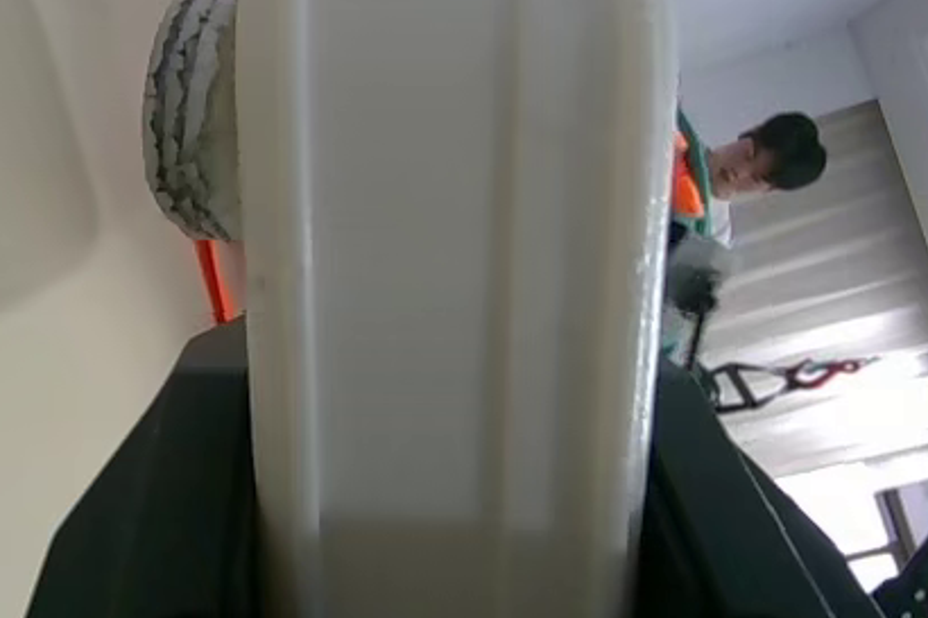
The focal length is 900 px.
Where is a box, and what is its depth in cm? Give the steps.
Location: (451, 302)
Endpoints: (250, 354), (655, 354)
Size in the image = 655 − 250 = 405 px
True size ≈ 2.8 cm
Distance = focal length × true size / size in the image = 900 × 2.8 / 405 = 6.2 cm
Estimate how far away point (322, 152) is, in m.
0.062
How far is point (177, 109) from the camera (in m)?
0.078
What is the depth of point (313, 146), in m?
0.062
